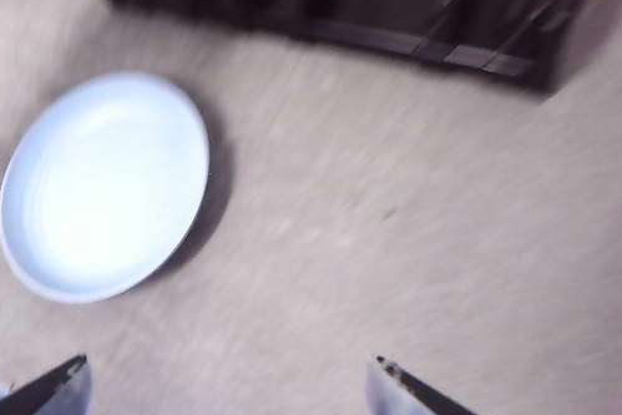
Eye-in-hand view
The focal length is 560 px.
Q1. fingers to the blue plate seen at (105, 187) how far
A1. It measures 38.2 centimeters.

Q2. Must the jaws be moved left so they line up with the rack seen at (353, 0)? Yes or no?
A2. no

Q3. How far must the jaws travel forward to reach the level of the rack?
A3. Looks like 37.4 centimeters.

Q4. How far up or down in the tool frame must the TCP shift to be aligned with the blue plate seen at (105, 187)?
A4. Go 4.4 centimeters down.

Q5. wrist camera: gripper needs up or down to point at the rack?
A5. Shift up, then it points at the rack.

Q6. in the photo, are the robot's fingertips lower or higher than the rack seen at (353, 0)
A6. The robot's fingertips are lower in the photo.

